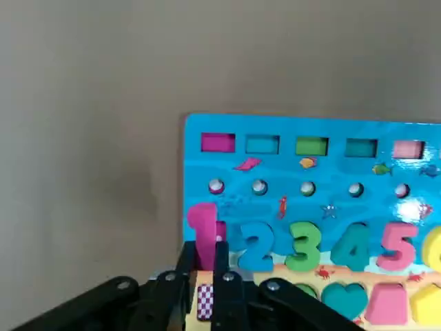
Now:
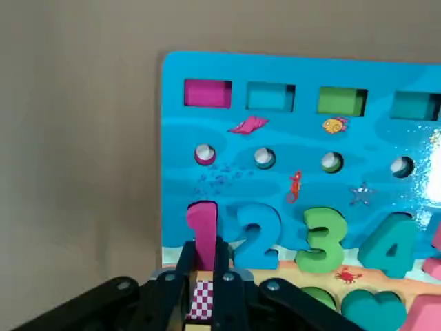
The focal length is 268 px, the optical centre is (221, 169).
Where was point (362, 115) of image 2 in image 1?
[326, 155]
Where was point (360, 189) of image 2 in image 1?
[328, 207]
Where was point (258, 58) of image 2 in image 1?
[253, 118]
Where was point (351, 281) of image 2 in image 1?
[327, 277]
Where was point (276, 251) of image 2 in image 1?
[271, 257]
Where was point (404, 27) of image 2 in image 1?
[348, 97]
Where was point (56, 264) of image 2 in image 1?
[94, 278]
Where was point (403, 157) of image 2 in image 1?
[356, 183]
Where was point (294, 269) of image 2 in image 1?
[285, 270]
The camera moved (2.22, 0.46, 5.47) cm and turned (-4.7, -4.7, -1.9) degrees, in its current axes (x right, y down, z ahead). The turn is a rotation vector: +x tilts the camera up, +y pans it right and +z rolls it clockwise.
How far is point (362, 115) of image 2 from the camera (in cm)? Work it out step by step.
Match in image 1: (326, 155)
Lens distortion: small
Without the rotation = (326, 155) rotated by (4.7, 4.7, 1.9) degrees = (354, 136)
Disparity in y = 136 - 115 = 21 px
Pixels from centre = 136 - 169 = -33 px
Depth = (focal length × move down - pixels from centre × move ahead) / disparity = (268 × 0.46 - (-33) × 5.47) / 21 = (123.28 - (-180.51)) / 21 = 303.79 / 21 = 14.5 cm
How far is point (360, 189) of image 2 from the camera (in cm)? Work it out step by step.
Match in image 1: (328, 207)
Lens distortion: small
Without the rotation = (328, 207) rotated by (4.7, 4.7, 1.9) degrees = (352, 190)
Disparity in x = 352 - 360 = -8 px, too small to triangulate
Depth by eye ≈ 15.6 cm
